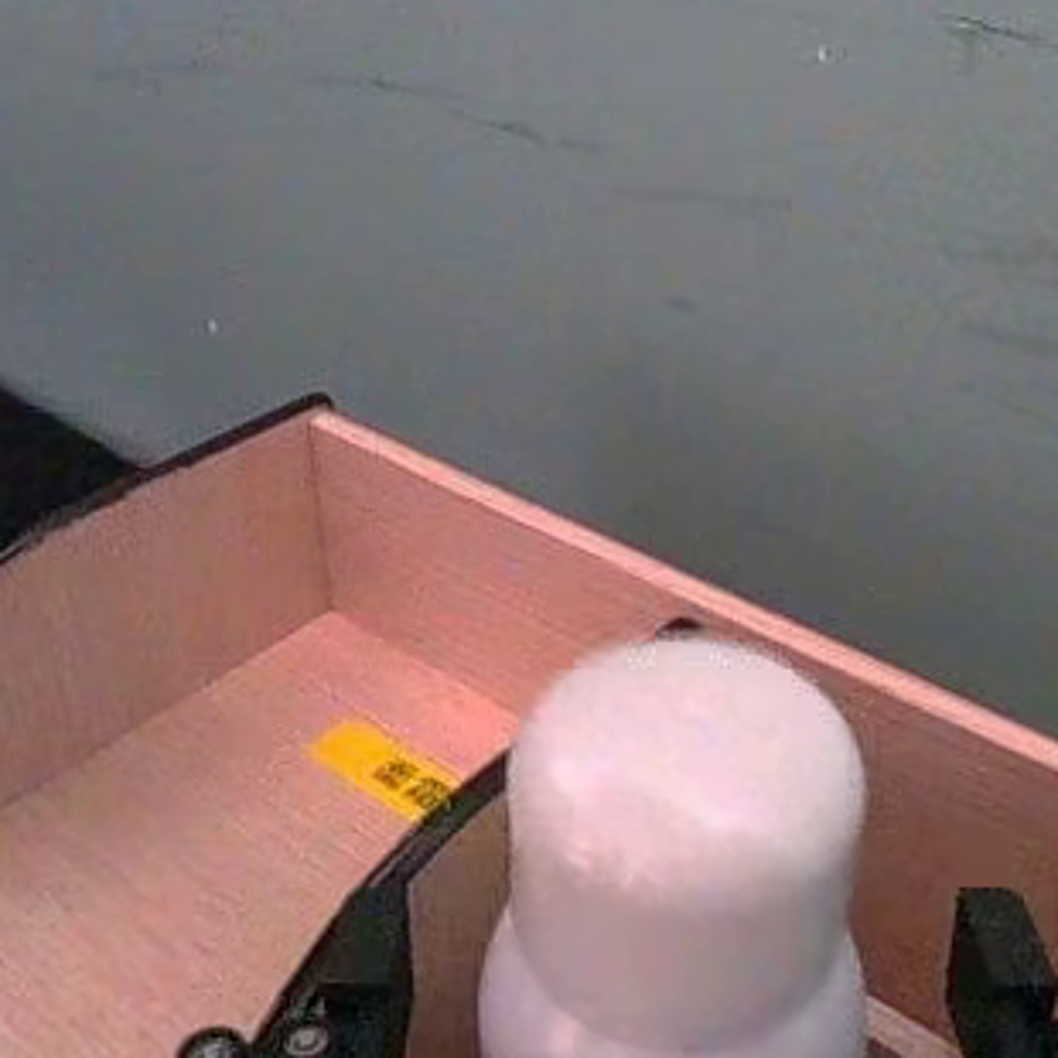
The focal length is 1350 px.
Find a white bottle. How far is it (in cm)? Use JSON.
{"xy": [670, 1008], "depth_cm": 12.8}
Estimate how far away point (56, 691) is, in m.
0.270
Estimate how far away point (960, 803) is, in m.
0.223
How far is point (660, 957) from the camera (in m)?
0.125
